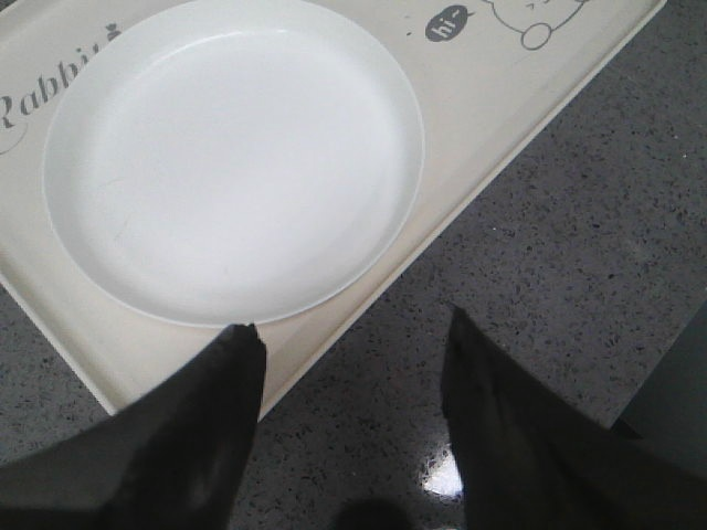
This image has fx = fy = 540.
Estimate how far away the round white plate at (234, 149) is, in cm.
25.9
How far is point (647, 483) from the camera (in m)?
0.065
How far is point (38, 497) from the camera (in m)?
0.061
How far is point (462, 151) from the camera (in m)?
0.282
